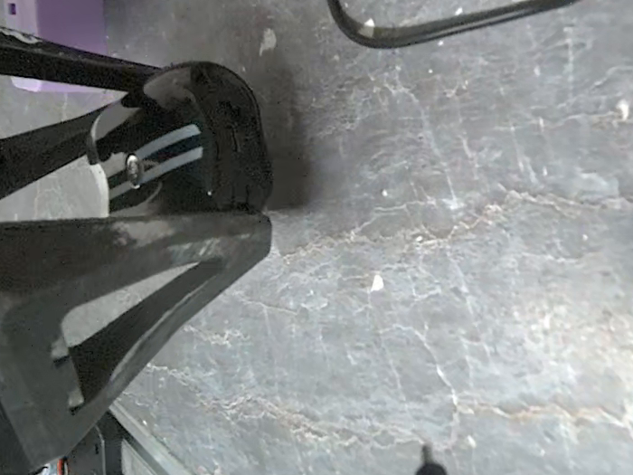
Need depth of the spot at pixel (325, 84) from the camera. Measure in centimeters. 19.9
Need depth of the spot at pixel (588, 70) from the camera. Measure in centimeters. 12.5
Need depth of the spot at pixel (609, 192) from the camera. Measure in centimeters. 12.6
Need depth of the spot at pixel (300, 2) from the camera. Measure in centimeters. 20.2
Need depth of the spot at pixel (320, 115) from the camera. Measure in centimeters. 20.4
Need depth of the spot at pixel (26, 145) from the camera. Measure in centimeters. 24.0
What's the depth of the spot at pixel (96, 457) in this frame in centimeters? 39.7
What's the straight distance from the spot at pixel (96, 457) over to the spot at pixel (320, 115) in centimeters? 27.5
